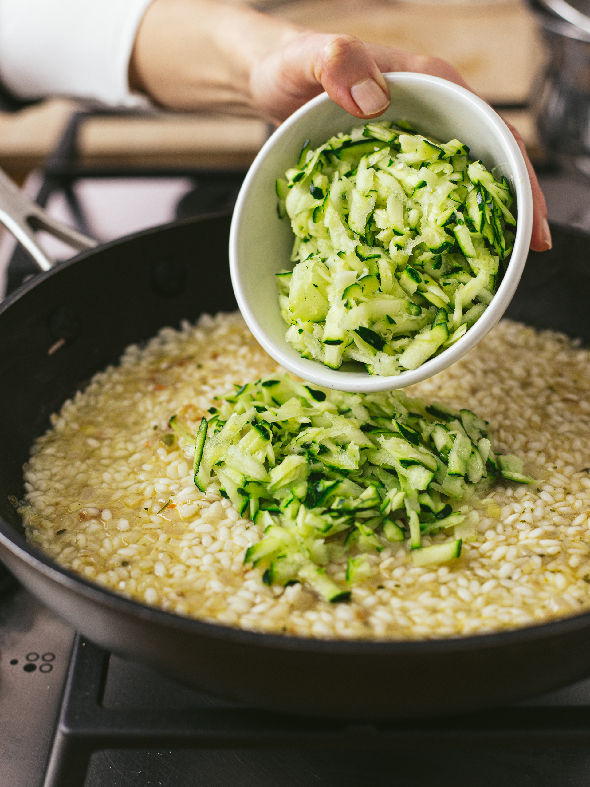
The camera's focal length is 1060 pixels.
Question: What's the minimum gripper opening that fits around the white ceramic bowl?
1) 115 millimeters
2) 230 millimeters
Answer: 1

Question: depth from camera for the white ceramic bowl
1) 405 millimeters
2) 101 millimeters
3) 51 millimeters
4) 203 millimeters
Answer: 1

